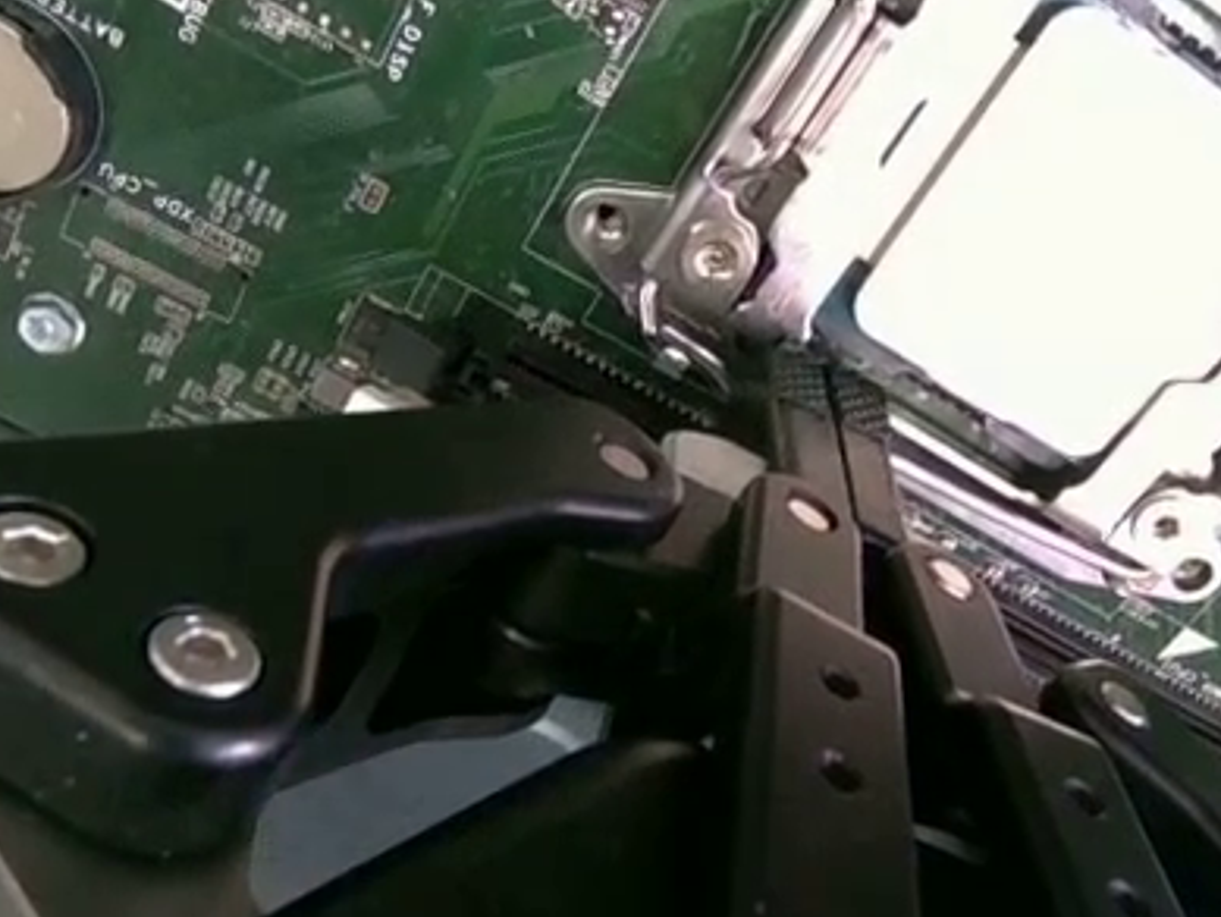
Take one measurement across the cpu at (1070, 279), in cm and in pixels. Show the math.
Physical size: about 4.3 cm
Opposite edges: (980, 406), (1210, 84)
Size in pixels = sqrt((1210 - 980)^2 + (406 - 84)^2) = 396 px
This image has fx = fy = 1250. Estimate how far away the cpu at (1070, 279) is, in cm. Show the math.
Distance from the camera = focal length * physical size / size in pixels = 1250 * 4.3 / 396 = 13.6 cm
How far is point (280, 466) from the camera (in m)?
0.089
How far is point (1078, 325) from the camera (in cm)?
14.7
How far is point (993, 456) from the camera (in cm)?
16.0
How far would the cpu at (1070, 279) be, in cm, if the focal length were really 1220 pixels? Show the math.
Distance from the camera = focal length * physical size / size in pixels = 1220 * 4.3 / 396 = 13.2 cm
